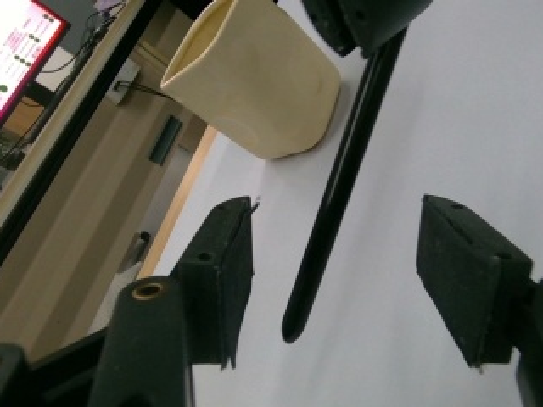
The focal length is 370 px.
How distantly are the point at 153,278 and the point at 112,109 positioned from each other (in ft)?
4.782

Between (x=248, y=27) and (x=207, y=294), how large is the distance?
8.10 inches

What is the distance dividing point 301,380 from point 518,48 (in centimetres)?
21.8

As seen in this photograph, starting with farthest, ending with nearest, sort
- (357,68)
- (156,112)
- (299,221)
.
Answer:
(156,112), (357,68), (299,221)

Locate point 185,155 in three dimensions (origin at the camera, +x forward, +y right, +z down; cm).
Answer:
(238.3, -53.8, -30.7)

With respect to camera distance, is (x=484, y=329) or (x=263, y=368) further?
(x=263, y=368)

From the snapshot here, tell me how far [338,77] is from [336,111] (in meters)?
0.027

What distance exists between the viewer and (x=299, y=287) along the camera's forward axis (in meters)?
0.112

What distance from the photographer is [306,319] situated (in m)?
0.115

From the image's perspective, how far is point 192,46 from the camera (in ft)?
0.977

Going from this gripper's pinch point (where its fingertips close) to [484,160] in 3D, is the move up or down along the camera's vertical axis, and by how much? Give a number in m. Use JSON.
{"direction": "up", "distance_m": 0.029}

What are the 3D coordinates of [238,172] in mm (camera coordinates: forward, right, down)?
(368, -32, -31)

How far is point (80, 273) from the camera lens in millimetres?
1326

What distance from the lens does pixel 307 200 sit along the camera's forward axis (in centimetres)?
26.7

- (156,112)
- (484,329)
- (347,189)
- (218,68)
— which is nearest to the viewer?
(484,329)

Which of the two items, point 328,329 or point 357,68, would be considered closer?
point 328,329

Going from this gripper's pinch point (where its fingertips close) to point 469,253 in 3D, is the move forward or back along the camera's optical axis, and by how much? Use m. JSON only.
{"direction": "back", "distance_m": 0.038}

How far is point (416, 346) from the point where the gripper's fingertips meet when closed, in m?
0.088

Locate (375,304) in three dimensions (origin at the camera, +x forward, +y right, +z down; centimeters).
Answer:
(18.6, 5.4, 5.2)

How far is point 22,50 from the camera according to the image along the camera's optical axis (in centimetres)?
147.1

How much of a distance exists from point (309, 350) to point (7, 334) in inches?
52.55

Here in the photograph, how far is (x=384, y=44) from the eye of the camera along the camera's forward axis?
0.091m

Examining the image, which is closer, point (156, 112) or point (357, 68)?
point (357, 68)

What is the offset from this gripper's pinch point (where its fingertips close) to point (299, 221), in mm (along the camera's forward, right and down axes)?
(150, 3, 5)

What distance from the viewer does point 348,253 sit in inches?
8.46

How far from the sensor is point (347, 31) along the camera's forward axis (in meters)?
0.092

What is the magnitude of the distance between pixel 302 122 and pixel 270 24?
0.069 meters
